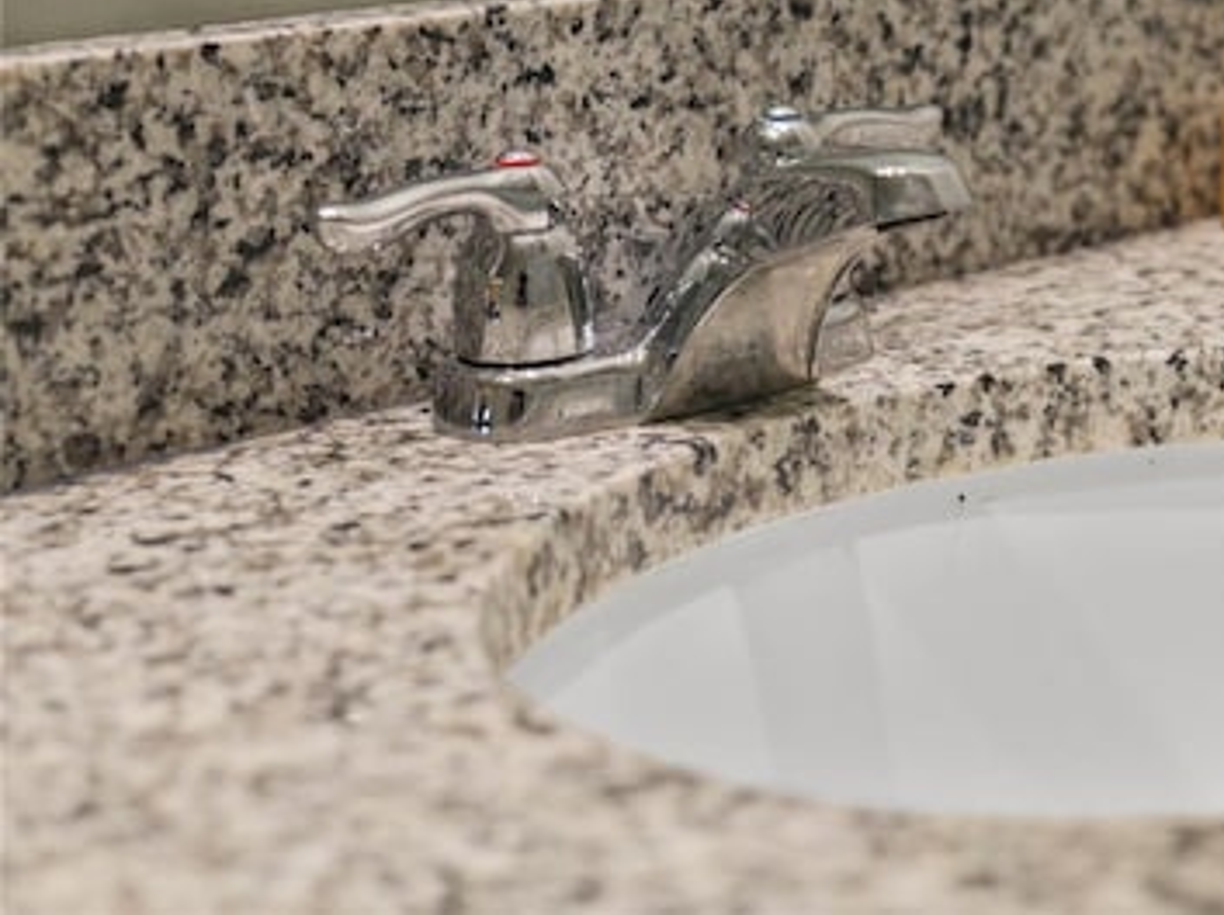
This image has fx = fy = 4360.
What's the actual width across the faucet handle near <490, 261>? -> roughly 0.08 metres
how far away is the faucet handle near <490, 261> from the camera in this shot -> roughly 1.23 metres
